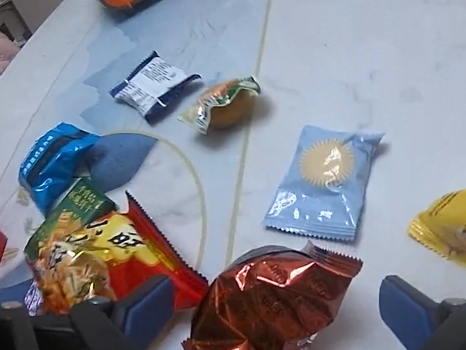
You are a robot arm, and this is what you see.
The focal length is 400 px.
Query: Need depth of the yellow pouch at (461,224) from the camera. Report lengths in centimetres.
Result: 19.4 cm
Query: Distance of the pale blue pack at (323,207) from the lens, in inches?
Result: 9.7 in
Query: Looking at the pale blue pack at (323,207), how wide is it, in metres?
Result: 0.052 m
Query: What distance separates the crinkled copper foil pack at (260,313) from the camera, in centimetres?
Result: 14.9 cm
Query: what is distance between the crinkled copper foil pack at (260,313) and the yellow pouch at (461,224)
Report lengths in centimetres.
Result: 11.5 cm
